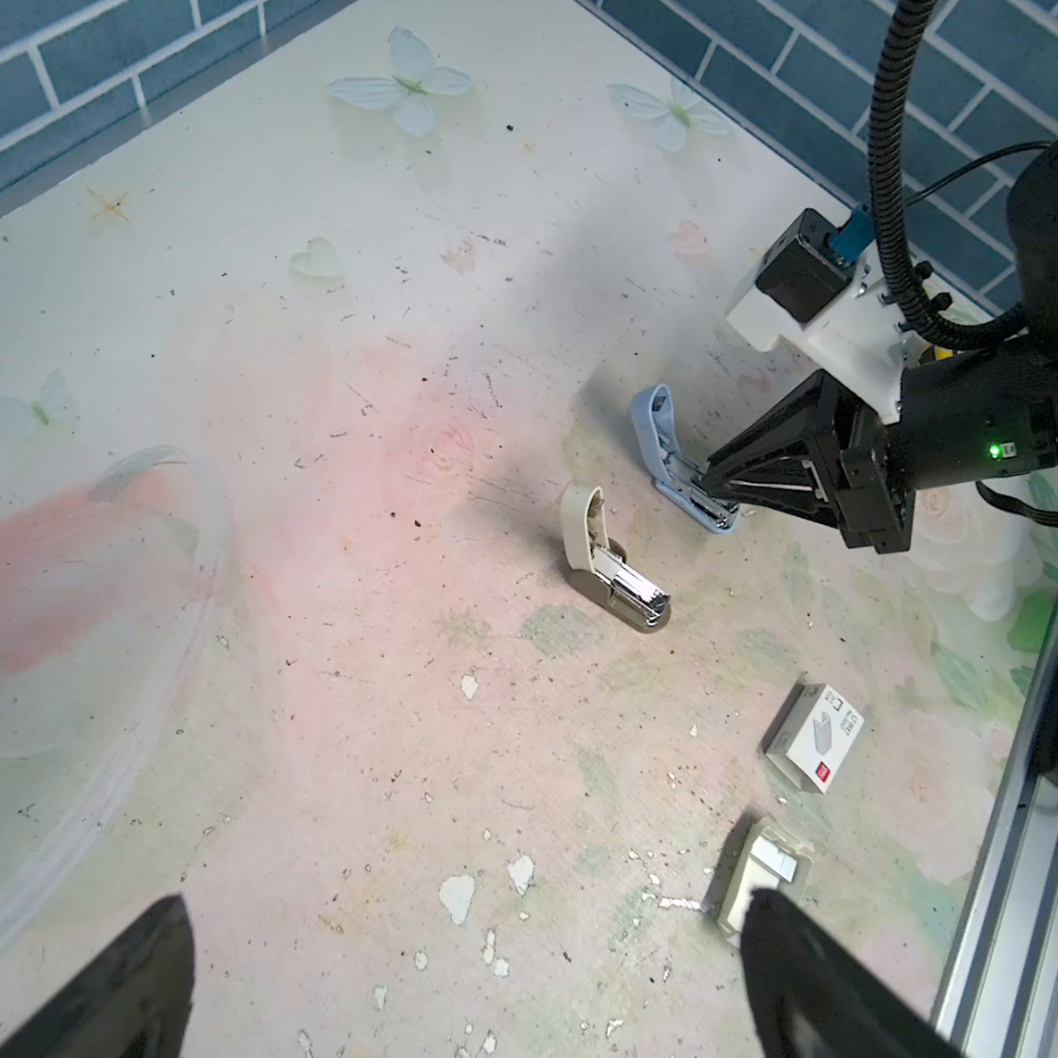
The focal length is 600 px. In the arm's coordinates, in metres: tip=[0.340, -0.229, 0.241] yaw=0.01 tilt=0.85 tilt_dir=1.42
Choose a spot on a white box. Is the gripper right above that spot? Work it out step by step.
White box: at (822, 725)
Where the gripper would land: (377, 854)
Offset right in the picture ~ 0.258 m
Offset up in the picture ~ 0.060 m
Picture right, in the arm's axes = (cos(yaw), sin(yaw)) = (cos(0.01), sin(0.01)) = (1.000, 0.010)
Picture up, in the arm's axes = (-sin(yaw), cos(yaw)) = (-0.010, 1.000)
Move = offset right * picture right + offset up * picture up = 0.258 * (1.000, 0.010) + 0.060 * (-0.010, 1.000) = (0.257, 0.063) m
New position = tip + move = (0.340, -0.229) + (0.257, 0.063) = (0.597, -0.166) m
Length of the move = sqrt(0.257**2 + 0.063**2) = 0.265 m
Lined up (within 0.02 m)? 0.265 >= 0.02, so no
